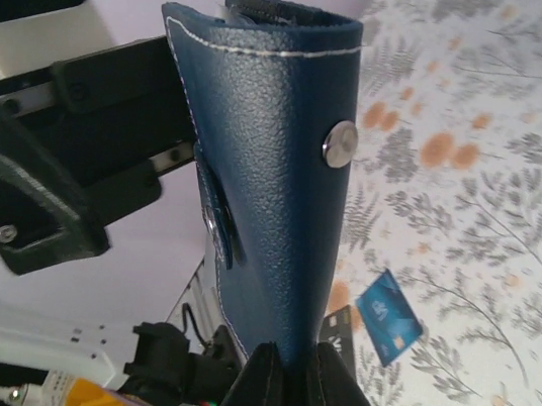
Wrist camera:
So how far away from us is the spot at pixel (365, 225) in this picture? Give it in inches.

19.5 in from the camera.

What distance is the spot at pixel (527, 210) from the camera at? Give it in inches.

Maybe 13.2 in.

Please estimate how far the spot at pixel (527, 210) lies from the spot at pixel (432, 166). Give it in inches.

I'd say 4.9 in.

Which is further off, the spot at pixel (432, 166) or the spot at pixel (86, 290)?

I think the spot at pixel (86, 290).

